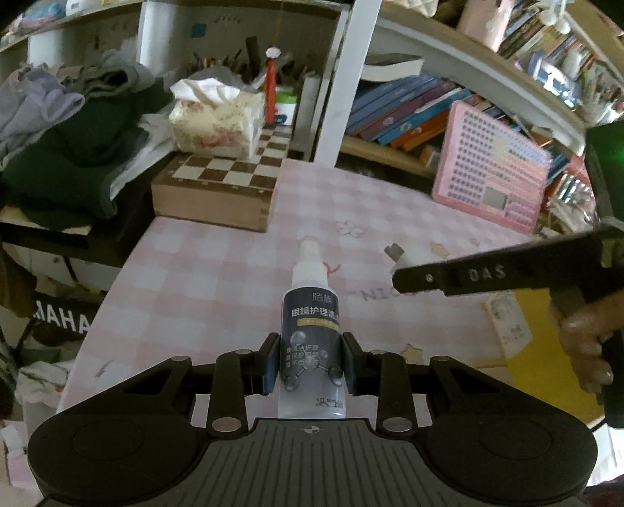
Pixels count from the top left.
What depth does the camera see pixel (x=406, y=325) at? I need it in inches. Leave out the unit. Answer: 11.4
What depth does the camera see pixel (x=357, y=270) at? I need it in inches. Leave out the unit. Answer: 13.1
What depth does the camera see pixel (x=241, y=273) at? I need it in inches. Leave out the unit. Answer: 11.4
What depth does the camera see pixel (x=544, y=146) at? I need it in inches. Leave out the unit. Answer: 20.7
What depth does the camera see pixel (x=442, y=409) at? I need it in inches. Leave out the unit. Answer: 2.8
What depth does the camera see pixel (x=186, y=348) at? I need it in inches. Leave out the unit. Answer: 8.6
